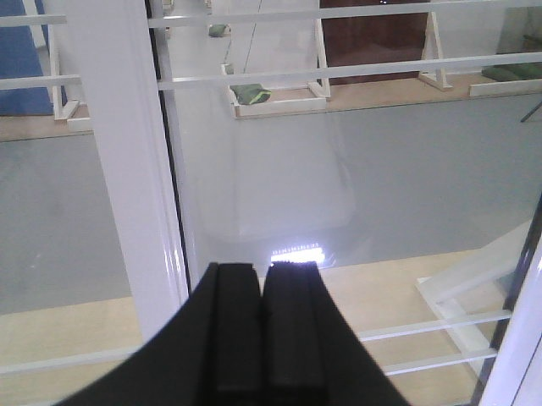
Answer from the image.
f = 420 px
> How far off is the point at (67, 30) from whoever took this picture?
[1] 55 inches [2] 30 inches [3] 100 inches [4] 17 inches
4
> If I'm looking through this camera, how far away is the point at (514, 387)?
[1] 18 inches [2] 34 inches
2
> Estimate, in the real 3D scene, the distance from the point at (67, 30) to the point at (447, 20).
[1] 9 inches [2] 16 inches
2
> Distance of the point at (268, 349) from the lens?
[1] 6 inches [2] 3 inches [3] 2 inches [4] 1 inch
2
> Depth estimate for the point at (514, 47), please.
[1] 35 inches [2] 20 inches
2
